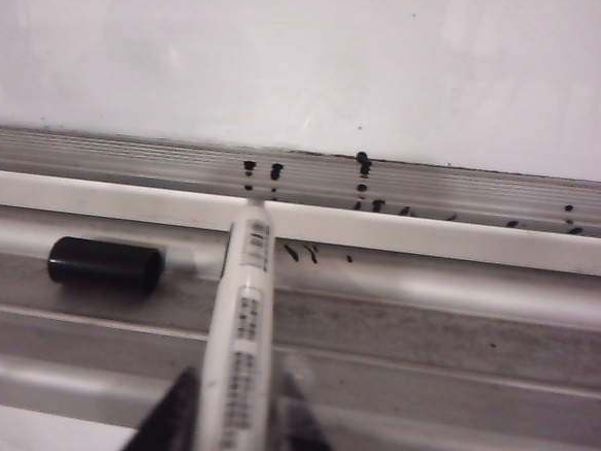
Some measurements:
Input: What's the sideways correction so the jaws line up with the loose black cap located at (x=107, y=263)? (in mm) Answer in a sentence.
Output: Taken left-right from the claw, the loose black cap located at (x=107, y=263) is located 43 millimeters to the left.
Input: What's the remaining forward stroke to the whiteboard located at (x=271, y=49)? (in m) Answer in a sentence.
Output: The approach depth from the fingertips to the whiteboard located at (x=271, y=49) is about 0.055 meters.
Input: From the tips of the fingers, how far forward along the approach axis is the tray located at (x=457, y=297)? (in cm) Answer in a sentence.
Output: Measured along the approach axis, the fingertips are short of the tray located at (x=457, y=297) by 3.7 centimeters.
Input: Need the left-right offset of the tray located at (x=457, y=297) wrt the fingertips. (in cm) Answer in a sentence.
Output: Compared with the fingertips, the tray located at (x=457, y=297) sits off to the side by 6.5 centimeters to the right.
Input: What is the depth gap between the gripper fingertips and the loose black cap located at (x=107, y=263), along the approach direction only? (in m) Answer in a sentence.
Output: Along the tool axis, the loose black cap located at (x=107, y=263) sits beyond the tool tip by 0.042 meters.
